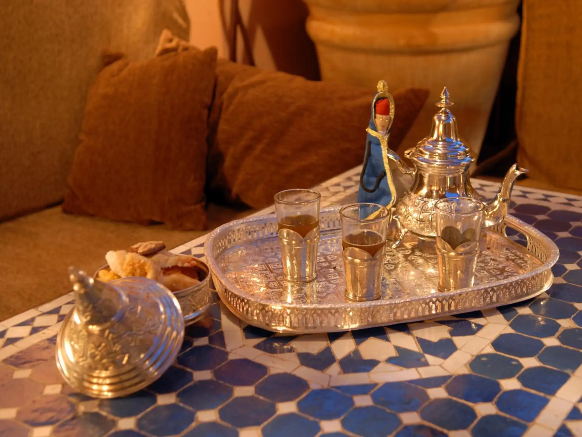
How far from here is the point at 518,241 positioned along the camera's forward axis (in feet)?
3.60

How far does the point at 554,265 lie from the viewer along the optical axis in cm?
102

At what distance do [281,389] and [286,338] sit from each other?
108 mm

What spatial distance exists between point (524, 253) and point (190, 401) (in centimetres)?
59

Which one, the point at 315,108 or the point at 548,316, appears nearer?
the point at 548,316

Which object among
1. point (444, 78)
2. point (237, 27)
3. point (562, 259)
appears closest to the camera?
point (562, 259)

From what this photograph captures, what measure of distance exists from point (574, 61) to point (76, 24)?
1.57m

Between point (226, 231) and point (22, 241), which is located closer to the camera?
point (226, 231)

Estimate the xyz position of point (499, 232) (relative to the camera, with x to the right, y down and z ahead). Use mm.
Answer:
(348, 22, 1116)

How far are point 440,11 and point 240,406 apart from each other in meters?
1.70

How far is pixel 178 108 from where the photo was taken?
1.77 metres

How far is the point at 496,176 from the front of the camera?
9.21 feet

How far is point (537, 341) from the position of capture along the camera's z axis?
82 centimetres

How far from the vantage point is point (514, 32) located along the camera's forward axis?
229 cm

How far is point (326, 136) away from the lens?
1.77 meters

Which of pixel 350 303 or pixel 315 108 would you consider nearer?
pixel 350 303

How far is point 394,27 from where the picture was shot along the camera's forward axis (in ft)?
7.10

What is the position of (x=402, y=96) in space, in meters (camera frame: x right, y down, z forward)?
(0.30, -0.33, 1.81)

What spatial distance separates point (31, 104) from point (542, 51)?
1.63m

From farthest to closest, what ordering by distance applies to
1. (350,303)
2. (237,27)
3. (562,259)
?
(237,27) → (562,259) → (350,303)

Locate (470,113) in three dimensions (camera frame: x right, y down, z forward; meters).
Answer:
(0.63, -0.37, 2.34)

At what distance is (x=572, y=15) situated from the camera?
214cm

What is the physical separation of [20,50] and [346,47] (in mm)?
1030
